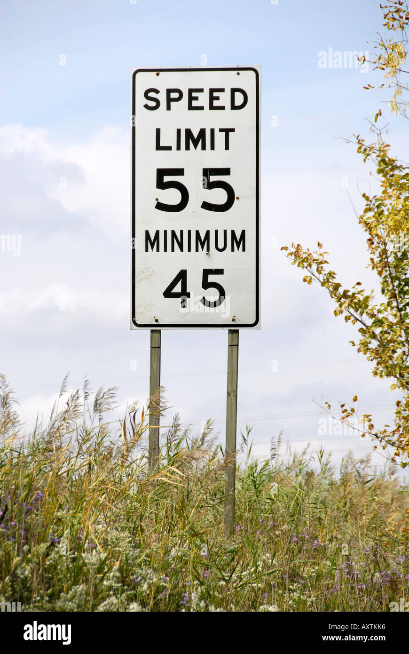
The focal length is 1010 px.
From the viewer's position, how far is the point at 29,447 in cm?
660

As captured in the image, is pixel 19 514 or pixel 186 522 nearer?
pixel 19 514

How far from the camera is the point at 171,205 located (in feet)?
30.8

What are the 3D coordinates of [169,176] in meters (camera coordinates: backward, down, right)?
(-9.45, -1.41, -0.33)

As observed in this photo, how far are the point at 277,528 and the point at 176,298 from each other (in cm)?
272

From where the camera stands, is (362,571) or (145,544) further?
(362,571)

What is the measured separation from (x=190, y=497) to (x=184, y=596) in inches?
71.2

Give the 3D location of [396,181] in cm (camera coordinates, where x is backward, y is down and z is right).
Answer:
(-859, -124, 164)

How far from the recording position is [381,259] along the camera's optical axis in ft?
28.3

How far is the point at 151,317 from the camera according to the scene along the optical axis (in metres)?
9.35

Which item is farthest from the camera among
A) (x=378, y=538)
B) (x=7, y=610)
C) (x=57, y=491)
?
(x=378, y=538)

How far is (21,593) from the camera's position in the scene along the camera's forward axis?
4.71 meters

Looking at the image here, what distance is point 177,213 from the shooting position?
30.7 feet

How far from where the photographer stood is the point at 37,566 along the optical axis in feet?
15.9

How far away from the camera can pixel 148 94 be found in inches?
379

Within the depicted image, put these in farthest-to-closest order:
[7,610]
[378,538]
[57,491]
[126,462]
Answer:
[378,538], [126,462], [57,491], [7,610]

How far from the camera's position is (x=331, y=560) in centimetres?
738

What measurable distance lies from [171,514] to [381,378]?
233 centimetres

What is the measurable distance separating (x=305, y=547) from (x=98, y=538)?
2.59 metres

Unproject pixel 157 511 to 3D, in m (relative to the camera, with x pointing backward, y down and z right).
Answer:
(-6.99, 1.28, -0.33)

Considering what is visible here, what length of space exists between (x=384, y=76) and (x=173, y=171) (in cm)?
211

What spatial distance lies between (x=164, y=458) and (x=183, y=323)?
1822 mm
